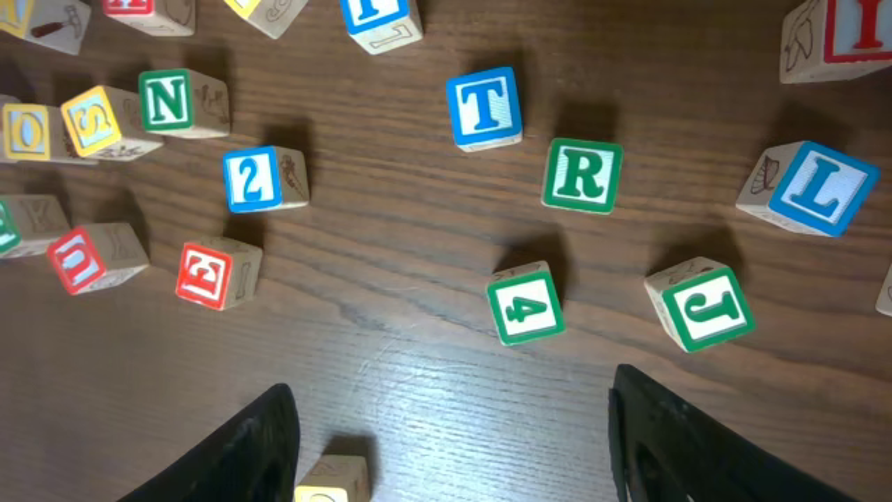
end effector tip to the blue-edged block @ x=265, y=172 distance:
6.7 inches
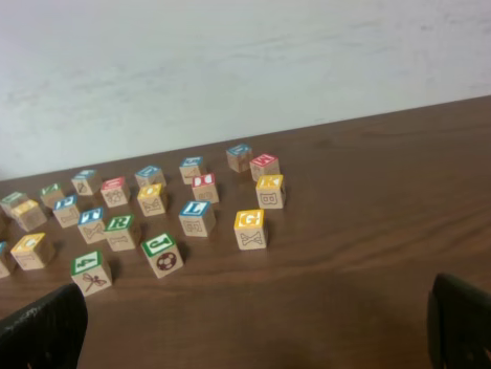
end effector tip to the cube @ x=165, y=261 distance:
10.6 inches
